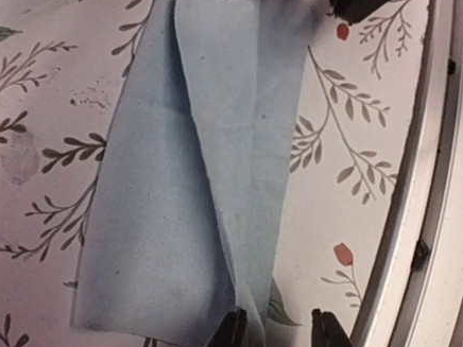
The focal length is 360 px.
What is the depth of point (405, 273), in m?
0.121
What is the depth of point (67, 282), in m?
0.096
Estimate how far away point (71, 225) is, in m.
0.101
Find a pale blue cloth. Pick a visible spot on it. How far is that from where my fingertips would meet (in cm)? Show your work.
Where the fingertips would meet: at (280, 326), depth ≈ 9.4 cm
Pale blue cloth: at (187, 209), depth ≈ 11.1 cm
Forward = object depth - fingertip depth = 11.1 - 9.4 = 1.7 cm
Right of the fingertips ≈ -3.0 cm
Down from the fingertips ≈ -3.1 cm
Straight-line distance = sqrt(forward^2 + right^2 + down^2) = sqrt(1.7^2 + (-3.0)^2 + (-3.1)^2) = 4.6 cm
